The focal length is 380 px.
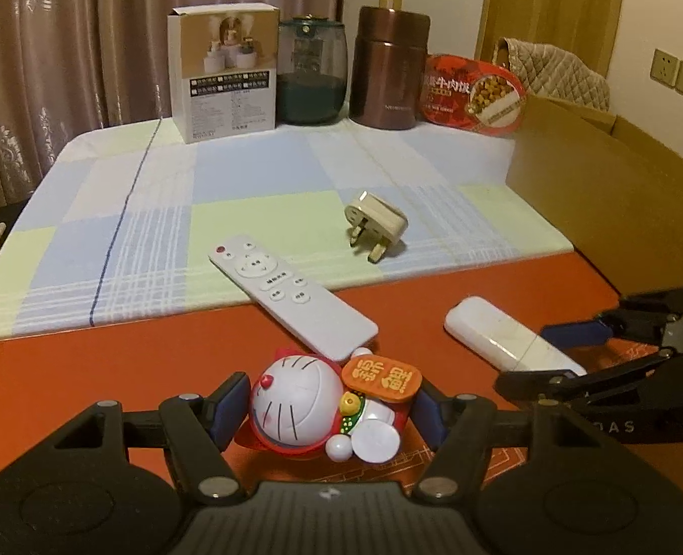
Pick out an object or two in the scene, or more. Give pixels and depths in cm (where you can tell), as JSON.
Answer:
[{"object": "dark green glass jar", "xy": [310, 70]}, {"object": "white product box", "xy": [222, 72], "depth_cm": 41.6}, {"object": "copper canister", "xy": [389, 68], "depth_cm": 49.1}, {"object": "red food package", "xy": [472, 95], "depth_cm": 56.7}]

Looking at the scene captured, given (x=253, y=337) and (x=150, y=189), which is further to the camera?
(x=150, y=189)

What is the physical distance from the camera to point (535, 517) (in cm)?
4.7

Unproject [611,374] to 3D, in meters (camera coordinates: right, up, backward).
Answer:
(0.134, -0.047, -0.147)

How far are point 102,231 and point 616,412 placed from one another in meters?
0.398

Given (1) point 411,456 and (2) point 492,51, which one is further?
(2) point 492,51

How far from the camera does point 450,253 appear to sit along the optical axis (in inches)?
12.58

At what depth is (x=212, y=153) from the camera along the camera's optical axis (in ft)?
1.433

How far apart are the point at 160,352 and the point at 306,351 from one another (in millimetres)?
94

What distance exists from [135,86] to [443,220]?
1.239 m

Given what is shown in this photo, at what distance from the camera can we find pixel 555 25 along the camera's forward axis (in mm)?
618

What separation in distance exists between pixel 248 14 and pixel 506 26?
1.778 ft

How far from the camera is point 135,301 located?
24.2 centimetres

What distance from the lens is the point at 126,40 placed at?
0.925 m

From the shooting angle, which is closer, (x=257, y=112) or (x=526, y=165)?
(x=526, y=165)

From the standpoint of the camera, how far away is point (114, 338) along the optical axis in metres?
0.218

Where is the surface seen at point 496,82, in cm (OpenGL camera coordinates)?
(27.0, 33.8, -55.1)

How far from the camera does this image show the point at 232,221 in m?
0.326
